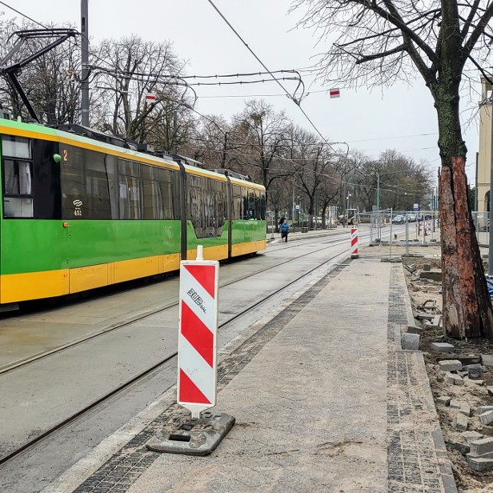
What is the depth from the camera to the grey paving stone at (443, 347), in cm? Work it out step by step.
Opposite edges: (430, 346), (454, 348)
Actual size parallel to the image plane: about 30.9 cm
Size in pixels = sqrt((454 - 430)^2 + (348 - 346)^2) = 24 px
Focal length: about 680 px
Depth = focal length * actual size / size in pixels = 680 * 30.9 / 24 = 875.5 cm
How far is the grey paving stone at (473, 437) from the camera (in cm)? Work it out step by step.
Opposite edges: (464, 441), (482, 434)
Actual size parallel to the image plane: about 15.1 cm
Size in pixels = sqrt((482 - 464)^2 + (441 - 434)^2) = 19 px
Depth = focal length * actual size / size in pixels = 680 * 15.1 / 19 = 540.4 cm
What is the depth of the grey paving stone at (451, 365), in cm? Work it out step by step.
Opposite edges: (439, 365), (462, 366)
Actual size parallel to the image plane: about 26.0 cm
Size in pixels = sqrt((462 - 439)^2 + (366 - 365)^2) = 23 px
Depth = focal length * actual size / size in pixels = 680 * 26.0 / 23 = 768.7 cm
